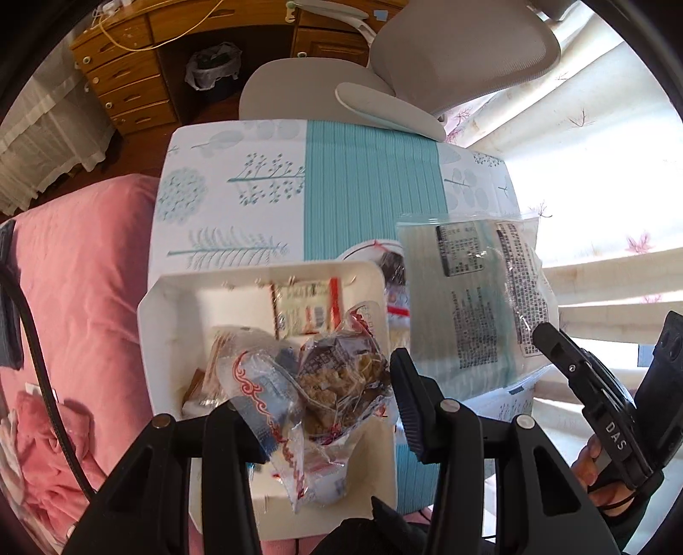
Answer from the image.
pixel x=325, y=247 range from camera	13.2 in
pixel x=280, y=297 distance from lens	11.7 in
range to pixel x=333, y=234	13.4 in
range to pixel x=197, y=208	11.8 in
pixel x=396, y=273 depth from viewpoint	13.3 in
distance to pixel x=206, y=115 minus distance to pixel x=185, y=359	26.1 in
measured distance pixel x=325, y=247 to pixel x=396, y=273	3.8 in
